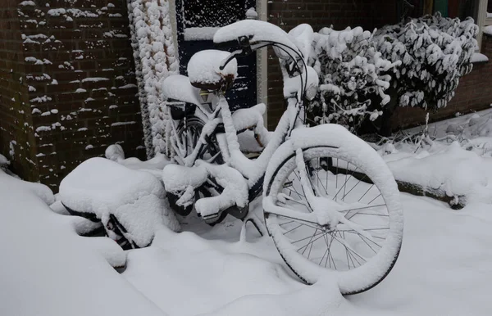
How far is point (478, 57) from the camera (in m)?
7.684
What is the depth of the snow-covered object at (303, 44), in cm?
259.4
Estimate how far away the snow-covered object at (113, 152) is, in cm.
408.2
